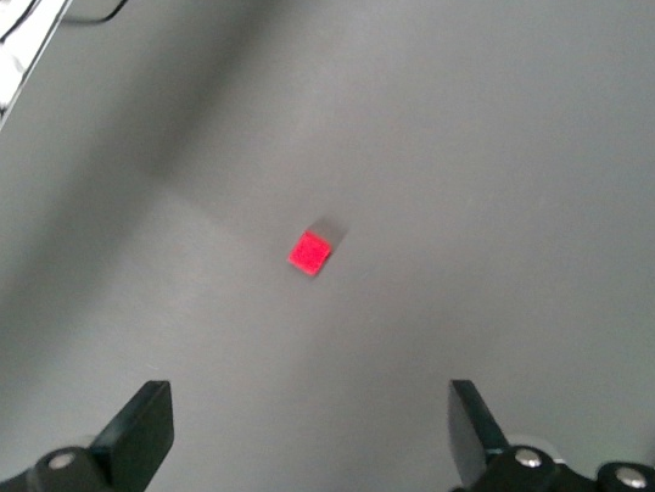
depth to the red cube @ (x=311, y=255) = 573 mm
distance camera to the spot at (x=77, y=70) = 539 mm
camera-to-spot at (x=184, y=52) distance = 534 mm
depth at the spot at (x=415, y=319) = 598 mm
the spot at (x=427, y=482) compared to the spot at (x=524, y=173), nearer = the spot at (x=524, y=173)
distance between the red cube @ (x=311, y=255) and the spot at (x=438, y=18) = 310 mm
d(the spot at (x=427, y=482), the spot at (x=524, y=173)) = 429 mm
camera-to-spot at (x=438, y=18) distance = 523 mm
